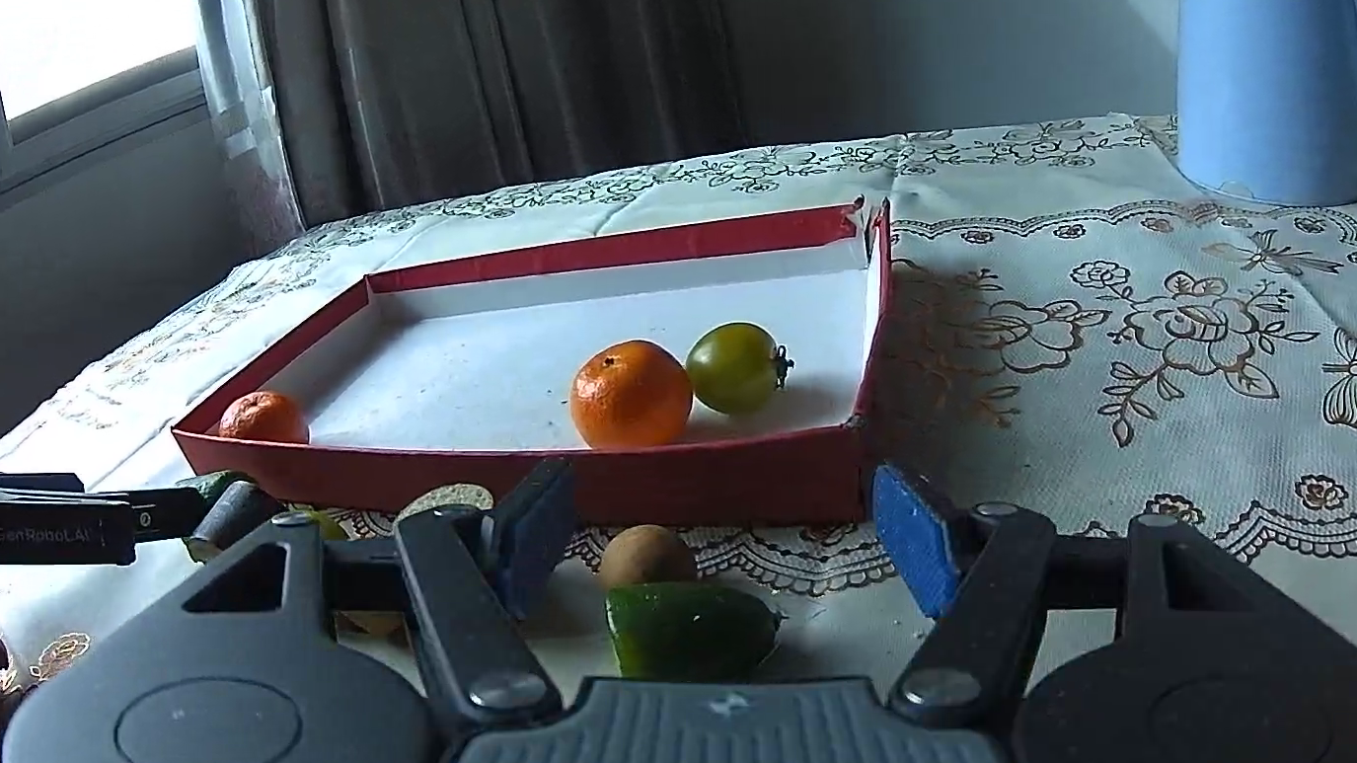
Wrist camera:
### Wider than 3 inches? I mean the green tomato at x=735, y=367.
no

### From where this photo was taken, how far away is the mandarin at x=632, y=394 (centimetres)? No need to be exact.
Estimated at 25 centimetres.

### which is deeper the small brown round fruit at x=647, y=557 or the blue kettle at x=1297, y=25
The blue kettle sits farther back.

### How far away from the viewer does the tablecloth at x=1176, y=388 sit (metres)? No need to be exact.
Its depth is about 0.23 metres.

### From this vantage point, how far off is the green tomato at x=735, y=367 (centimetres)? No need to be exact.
About 26 centimetres from the camera.

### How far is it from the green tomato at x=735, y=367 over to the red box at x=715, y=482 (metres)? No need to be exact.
I'd say 0.06 metres.

